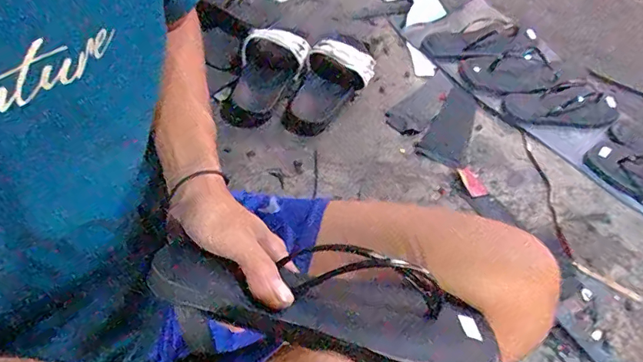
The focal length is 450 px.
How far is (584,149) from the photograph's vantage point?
824 mm

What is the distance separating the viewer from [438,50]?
37.58 inches

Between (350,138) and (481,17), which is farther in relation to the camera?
(481,17)

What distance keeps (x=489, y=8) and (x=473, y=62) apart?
0.210m

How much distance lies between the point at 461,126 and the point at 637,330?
41.1cm

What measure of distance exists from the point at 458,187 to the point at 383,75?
0.935ft

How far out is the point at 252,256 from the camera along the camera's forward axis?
0.302m

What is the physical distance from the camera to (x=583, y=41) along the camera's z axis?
1.204m

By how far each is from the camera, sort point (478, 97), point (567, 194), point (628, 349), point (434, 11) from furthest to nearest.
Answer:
point (434, 11) > point (478, 97) > point (567, 194) > point (628, 349)

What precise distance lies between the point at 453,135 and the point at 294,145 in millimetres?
290

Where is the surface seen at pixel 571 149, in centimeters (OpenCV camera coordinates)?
(45.8, -5.8, 83.0)

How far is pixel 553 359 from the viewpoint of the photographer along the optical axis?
23.94 inches

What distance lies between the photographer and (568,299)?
669 mm

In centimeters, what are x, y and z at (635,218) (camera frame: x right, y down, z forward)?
(52.7, 6.3, 76.1)

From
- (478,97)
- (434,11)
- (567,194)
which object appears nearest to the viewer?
(567,194)

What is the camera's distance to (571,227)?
744mm

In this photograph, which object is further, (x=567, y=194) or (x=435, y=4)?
(x=435, y=4)

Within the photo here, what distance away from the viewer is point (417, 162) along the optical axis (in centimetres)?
76.9

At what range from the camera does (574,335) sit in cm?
63.0

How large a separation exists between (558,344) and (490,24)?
67.1 centimetres

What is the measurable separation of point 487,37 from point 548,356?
25.10 inches

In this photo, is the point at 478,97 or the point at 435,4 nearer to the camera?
the point at 478,97

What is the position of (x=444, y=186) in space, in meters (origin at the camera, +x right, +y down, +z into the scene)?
(0.201, 0.009, 0.737)
